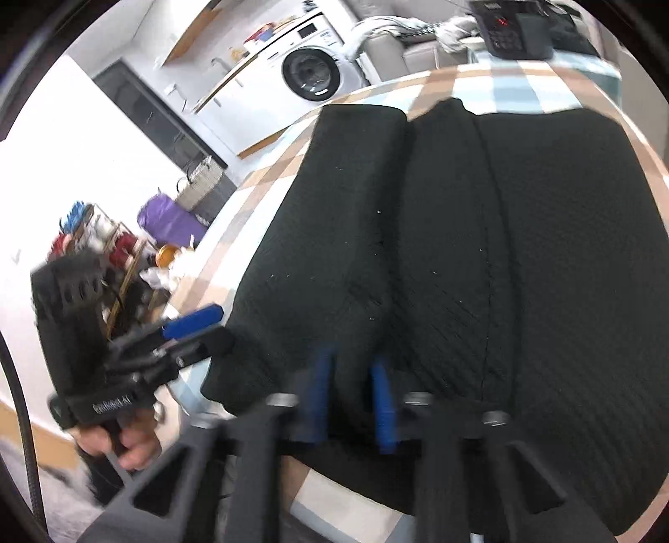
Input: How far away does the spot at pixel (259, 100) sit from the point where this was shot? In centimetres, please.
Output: Approx. 199.3 cm.
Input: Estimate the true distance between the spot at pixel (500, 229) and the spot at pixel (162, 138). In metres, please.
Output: Approx. 3.875 m.
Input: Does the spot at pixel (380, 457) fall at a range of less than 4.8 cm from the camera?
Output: No.
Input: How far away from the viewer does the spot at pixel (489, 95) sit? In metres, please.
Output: Approx. 0.249 m.
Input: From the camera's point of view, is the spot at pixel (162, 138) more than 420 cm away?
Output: No.
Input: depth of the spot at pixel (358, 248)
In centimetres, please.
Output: Approx. 16.4 cm.
